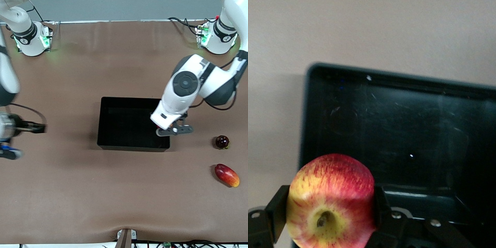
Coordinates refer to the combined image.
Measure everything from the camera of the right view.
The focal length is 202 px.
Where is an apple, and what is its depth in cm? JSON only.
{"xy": [331, 201], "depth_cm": 12.7}
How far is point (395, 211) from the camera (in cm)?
11.8
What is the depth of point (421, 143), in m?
0.316
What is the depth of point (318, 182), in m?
0.131
